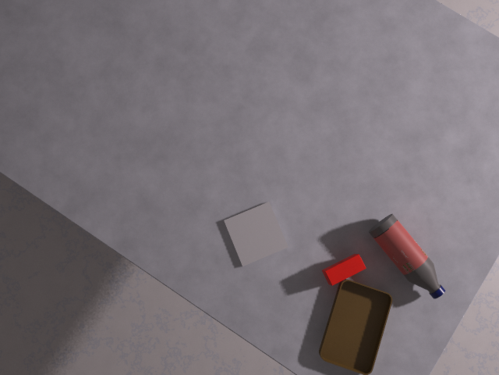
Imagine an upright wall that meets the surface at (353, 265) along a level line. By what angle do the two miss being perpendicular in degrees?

roughly 0°

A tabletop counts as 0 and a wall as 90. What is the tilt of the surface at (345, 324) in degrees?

roughly 0°

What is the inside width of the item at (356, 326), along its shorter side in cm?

roughly 10.7 cm

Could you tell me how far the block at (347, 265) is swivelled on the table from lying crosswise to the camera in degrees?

roughly 26°

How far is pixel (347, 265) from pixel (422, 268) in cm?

roughly 15.1 cm

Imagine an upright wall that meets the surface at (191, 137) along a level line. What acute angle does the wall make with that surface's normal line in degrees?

roughly 0°

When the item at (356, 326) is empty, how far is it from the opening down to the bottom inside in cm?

roughly 2.0 cm

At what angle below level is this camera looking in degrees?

roughly 82°

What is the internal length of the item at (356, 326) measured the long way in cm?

roughly 16.9 cm

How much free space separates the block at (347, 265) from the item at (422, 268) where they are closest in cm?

roughly 4.8 cm

